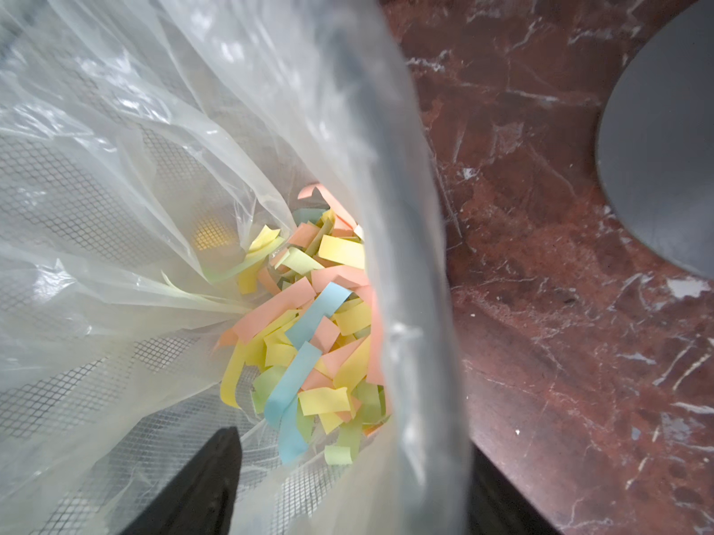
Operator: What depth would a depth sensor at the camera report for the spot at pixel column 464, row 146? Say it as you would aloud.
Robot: Twenty-nine centimetres
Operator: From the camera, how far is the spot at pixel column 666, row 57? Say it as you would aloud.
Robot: Twenty-three centimetres
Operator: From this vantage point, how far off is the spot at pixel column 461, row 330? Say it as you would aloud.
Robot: Twenty-nine centimetres
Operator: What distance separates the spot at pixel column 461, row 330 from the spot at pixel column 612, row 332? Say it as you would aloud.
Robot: Eleven centimetres
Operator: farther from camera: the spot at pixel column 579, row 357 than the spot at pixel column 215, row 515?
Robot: Yep
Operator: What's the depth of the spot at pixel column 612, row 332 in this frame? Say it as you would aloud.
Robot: Twenty-five centimetres
